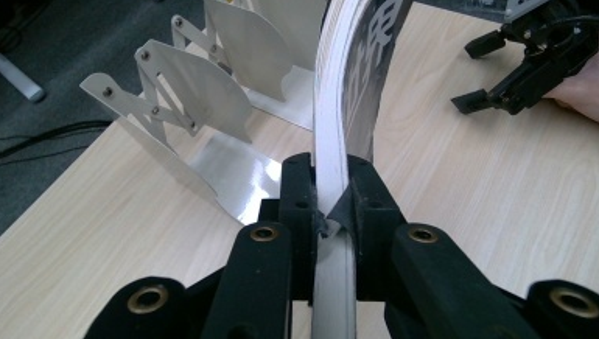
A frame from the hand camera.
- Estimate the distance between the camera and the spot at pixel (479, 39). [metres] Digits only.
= 0.414
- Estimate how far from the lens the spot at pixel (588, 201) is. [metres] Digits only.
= 0.335
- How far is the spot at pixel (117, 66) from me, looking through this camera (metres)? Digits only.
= 1.514
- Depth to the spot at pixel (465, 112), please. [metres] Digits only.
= 0.390
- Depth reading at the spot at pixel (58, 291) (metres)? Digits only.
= 0.374
